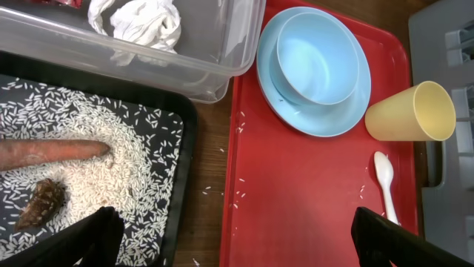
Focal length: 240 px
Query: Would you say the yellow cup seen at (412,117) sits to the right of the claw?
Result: Yes.
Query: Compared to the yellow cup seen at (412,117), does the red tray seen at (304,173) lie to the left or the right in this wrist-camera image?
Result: Left.
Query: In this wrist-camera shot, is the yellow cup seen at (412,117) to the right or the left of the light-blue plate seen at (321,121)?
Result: Right.
